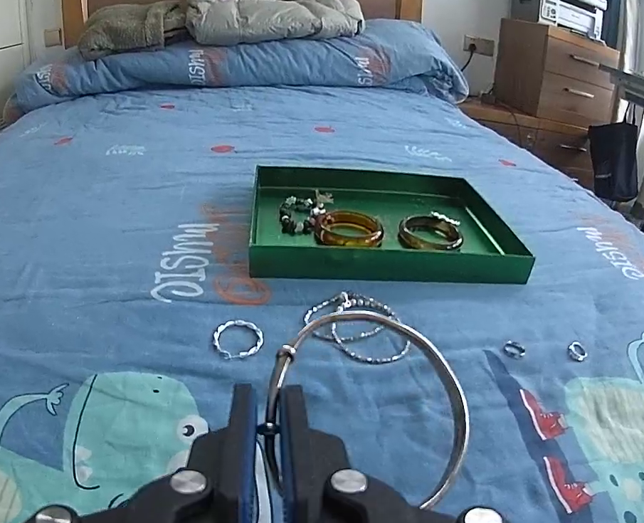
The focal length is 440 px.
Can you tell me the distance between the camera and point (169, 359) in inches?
12.55

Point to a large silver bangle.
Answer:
(457, 405)

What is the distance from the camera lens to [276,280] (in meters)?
0.413

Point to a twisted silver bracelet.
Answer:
(236, 339)

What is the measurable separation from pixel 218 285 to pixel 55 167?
0.504 metres

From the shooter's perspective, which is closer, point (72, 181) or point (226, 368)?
point (226, 368)

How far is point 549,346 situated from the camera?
1.189 ft

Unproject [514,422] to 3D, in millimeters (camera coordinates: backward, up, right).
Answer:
(-291, -118, 149)

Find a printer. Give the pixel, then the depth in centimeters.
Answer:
[552, 6], 153.3 centimeters

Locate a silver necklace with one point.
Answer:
(357,325)

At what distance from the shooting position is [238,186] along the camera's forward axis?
1.973ft

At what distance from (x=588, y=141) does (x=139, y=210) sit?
207.3cm

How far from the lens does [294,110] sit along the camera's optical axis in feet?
3.355

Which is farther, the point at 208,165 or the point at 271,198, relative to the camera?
the point at 208,165

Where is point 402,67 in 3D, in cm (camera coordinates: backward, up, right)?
(-140.3, 67.1, 29.3)

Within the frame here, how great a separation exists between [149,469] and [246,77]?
1.281 meters

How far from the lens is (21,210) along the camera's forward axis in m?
0.525

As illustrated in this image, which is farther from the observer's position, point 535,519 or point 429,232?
point 429,232

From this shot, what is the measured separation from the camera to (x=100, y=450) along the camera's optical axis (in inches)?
9.62

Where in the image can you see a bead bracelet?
(297, 215)

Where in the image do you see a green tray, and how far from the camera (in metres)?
(389, 268), 0.421 metres

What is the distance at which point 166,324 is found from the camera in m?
0.350

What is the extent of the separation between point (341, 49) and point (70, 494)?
1.455 metres
